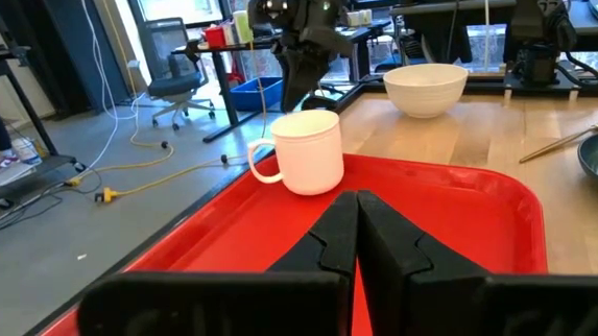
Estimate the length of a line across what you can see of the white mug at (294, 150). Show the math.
Physical size ~ 10.3 cm
Edge pixels: (291, 114), (298, 193)
Apparent size = sqrt((298 - 291)**2 + (193 - 114)**2) = 79 px
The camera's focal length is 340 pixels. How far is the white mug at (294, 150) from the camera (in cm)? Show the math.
Distance from the camera = focal length * physical size / apparent size = 340 * 10.3 / 79 = 44.3 cm
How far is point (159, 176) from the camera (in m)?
2.540
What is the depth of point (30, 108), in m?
2.719
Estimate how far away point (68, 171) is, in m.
2.802
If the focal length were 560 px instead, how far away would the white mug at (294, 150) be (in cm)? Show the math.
Distance from the camera = focal length * physical size / apparent size = 560 * 10.3 / 79 = 73.0 cm
